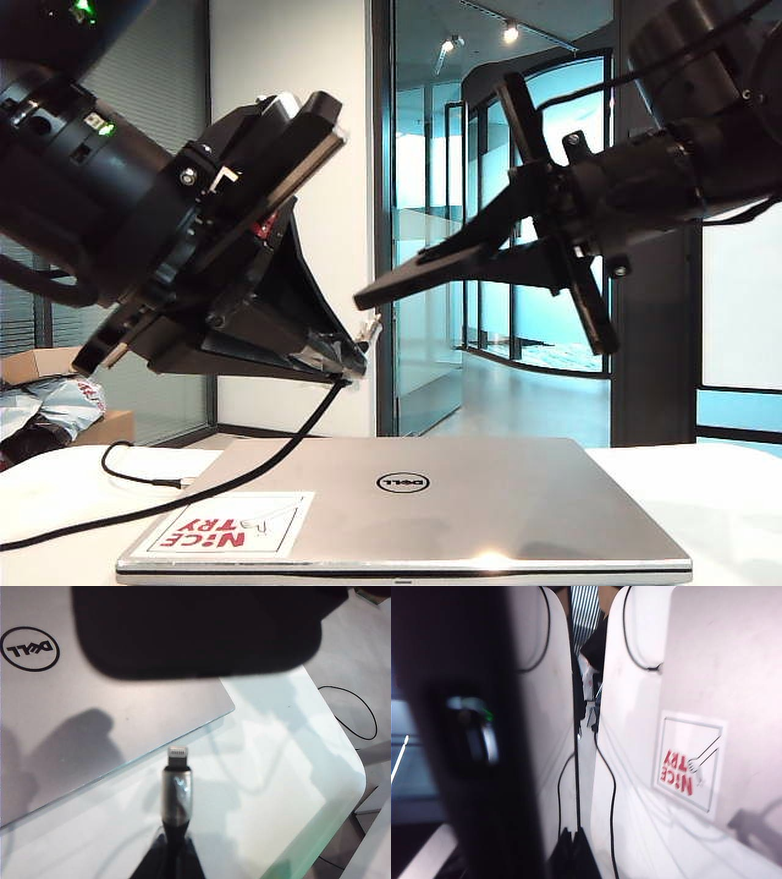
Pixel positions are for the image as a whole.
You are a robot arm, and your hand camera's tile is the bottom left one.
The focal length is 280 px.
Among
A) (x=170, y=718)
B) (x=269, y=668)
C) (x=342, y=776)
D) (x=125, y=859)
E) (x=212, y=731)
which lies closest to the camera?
(x=269, y=668)

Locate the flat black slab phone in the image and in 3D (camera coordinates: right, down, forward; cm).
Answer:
(195, 629), at (-0.1, -2.9, 7.8)

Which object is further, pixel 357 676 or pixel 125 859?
pixel 357 676

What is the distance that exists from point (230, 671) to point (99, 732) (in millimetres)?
160

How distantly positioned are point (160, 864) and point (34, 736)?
160 millimetres

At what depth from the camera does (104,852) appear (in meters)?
0.207

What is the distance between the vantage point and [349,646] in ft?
6.564

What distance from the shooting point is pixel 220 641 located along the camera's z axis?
8.1cm

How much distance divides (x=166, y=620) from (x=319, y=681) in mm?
1737

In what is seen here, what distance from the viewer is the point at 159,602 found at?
0.075m

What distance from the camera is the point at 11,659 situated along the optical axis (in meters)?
0.205

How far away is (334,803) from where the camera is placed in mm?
362

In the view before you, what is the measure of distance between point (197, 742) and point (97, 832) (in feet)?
0.413

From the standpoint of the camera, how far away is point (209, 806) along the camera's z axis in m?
0.267

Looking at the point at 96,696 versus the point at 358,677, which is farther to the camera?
the point at 358,677

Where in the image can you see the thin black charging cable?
(176, 794)

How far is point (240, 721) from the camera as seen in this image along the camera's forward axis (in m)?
0.328

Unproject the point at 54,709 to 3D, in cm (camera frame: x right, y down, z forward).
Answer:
(-10.9, -1.8, 20.8)

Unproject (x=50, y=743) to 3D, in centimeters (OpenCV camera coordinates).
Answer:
(-10.7, 0.7, 19.9)
